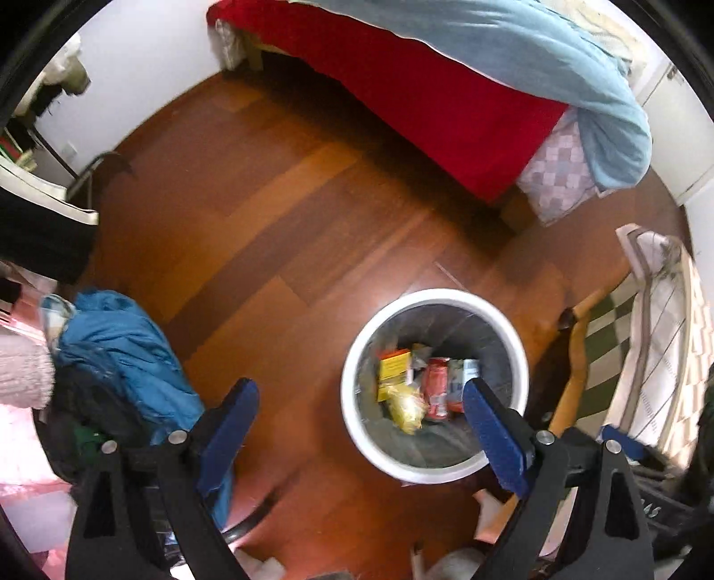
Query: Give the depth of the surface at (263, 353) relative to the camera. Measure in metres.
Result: Approximately 0.58 m.
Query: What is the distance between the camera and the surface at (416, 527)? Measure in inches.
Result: Around 19 in.
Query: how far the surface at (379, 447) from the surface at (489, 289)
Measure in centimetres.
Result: Around 50 cm.
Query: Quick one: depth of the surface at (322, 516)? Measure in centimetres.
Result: Depth: 48 cm.
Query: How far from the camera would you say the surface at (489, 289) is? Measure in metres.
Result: The camera is 0.64 m from the surface at (489, 289).
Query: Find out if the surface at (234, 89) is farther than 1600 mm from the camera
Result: no
